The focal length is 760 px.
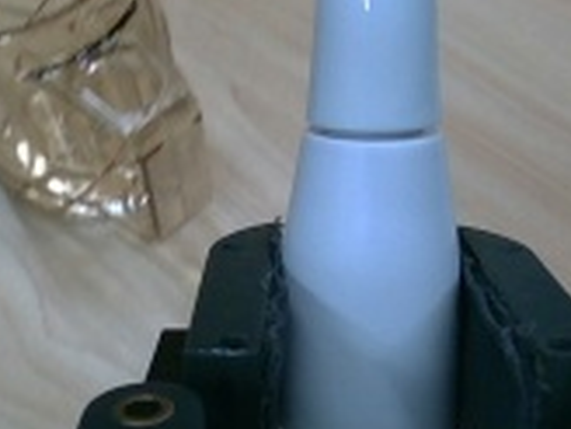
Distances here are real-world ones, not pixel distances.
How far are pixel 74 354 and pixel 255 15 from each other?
146mm

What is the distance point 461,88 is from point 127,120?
12.9 centimetres

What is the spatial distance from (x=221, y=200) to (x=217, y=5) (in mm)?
86

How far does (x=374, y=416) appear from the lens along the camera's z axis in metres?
0.086

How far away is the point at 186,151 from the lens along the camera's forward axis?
9.66 inches

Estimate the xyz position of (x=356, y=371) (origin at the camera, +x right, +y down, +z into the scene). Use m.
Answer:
(0.008, 0.018, 0.085)

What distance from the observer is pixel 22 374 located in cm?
24.2

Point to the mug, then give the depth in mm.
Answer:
(22, 33), 177 mm

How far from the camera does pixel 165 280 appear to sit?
25.4 cm

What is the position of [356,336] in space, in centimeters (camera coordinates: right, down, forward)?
(0.8, 1.4, 8.4)

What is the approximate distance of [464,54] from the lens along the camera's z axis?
0.287m

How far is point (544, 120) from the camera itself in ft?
0.897

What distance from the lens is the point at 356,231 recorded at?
0.269 feet

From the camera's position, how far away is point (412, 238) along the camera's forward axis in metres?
0.083

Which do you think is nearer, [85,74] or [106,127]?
[85,74]

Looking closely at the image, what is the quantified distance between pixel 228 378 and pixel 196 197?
190 millimetres

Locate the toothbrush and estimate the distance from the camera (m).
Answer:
(370, 256), 0.082 m

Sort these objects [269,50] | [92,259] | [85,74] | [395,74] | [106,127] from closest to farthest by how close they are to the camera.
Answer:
[395,74] → [85,74] → [106,127] → [92,259] → [269,50]
